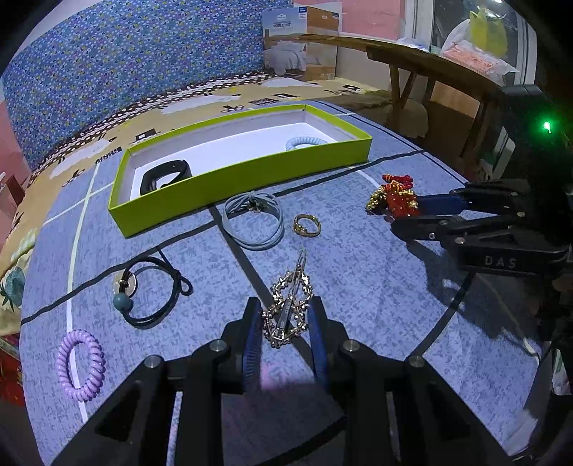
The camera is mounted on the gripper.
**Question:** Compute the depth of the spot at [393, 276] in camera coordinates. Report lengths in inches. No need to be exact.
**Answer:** About 5in.

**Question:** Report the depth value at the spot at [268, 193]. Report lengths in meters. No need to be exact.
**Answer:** Maybe 0.18m.

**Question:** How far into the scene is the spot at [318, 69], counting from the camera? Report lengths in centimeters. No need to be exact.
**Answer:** Depth: 100cm.

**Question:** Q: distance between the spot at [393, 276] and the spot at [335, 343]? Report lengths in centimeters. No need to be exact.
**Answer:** Roughly 8cm.

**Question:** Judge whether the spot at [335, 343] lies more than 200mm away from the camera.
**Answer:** no

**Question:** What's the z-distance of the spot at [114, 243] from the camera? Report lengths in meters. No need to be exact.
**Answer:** It's about 0.16m away.

